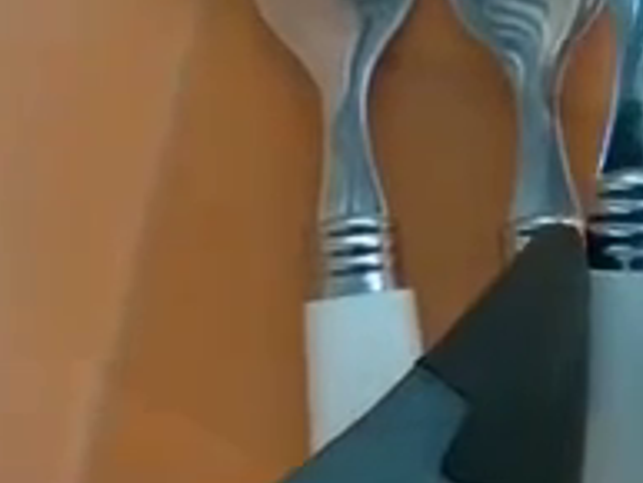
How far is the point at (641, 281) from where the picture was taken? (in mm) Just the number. 106
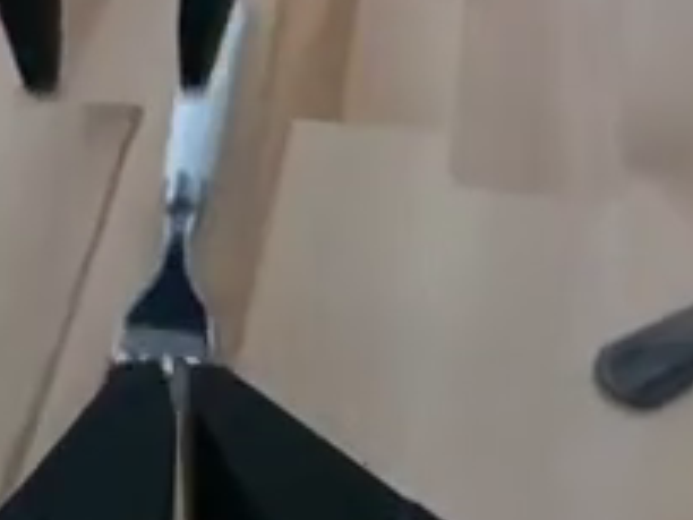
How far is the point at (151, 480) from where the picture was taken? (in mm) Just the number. 77
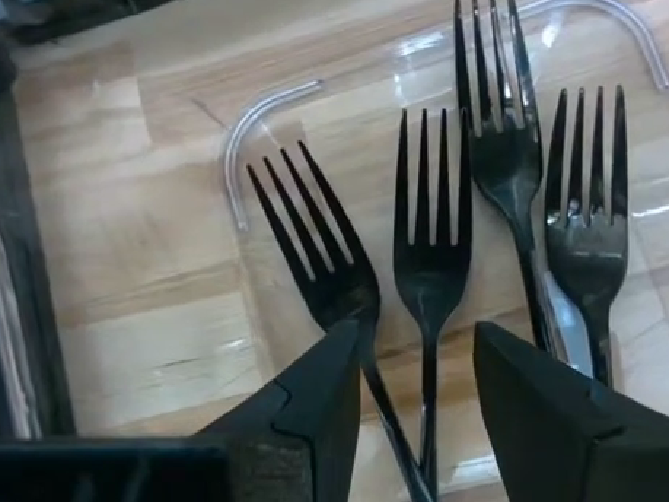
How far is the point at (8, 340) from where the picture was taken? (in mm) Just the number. 155
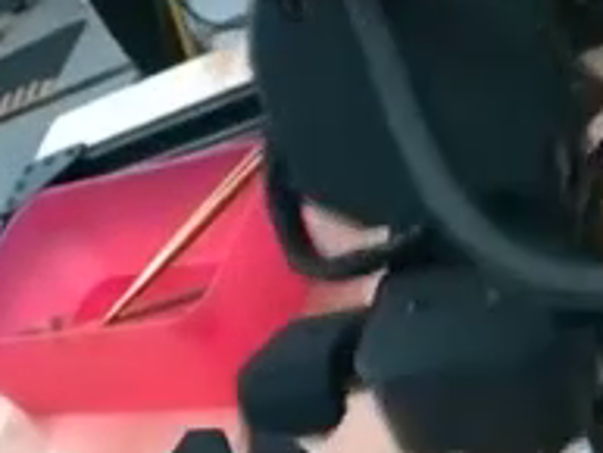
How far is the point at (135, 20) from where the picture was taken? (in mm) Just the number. 1947
